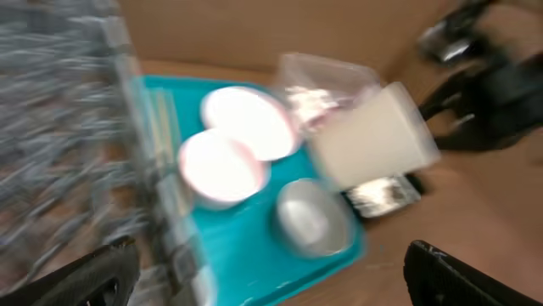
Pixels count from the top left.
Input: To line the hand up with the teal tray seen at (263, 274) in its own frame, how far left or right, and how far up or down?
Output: It's 1.0 cm left and 22.2 cm down.
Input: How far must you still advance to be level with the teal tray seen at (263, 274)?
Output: 17.8 cm forward.
